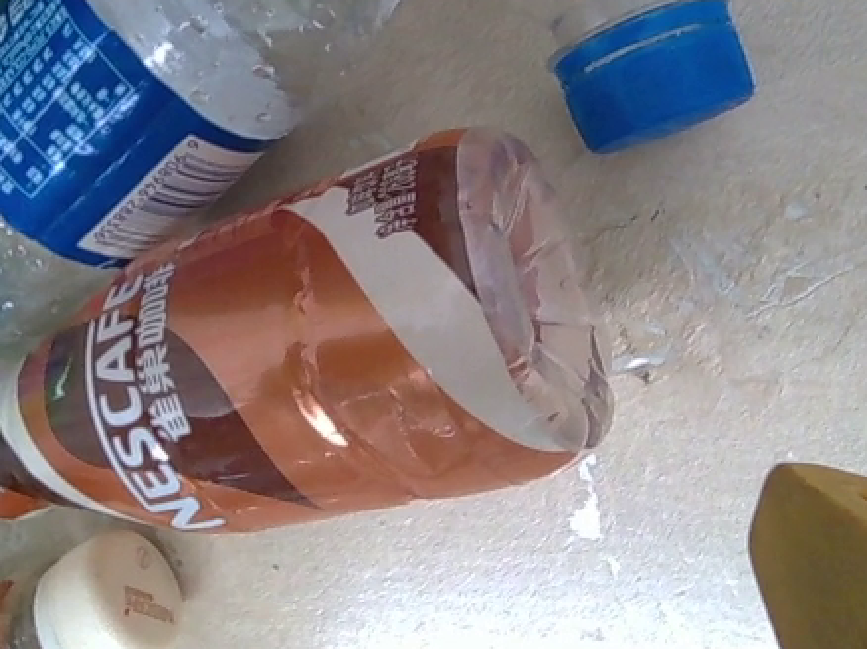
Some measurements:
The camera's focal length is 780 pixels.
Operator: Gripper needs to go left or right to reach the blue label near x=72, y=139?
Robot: left
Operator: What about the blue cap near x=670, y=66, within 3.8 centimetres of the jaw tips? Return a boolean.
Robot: false
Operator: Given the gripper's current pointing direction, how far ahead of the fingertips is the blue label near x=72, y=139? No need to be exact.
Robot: 6 centimetres
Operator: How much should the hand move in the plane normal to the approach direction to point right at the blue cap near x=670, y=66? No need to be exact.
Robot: right by 5 centimetres / up by 4 centimetres
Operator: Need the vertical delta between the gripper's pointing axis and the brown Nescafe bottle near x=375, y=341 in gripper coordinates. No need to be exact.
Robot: up by 1 centimetre
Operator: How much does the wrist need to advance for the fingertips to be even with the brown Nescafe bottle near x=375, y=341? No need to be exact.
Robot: 2 centimetres
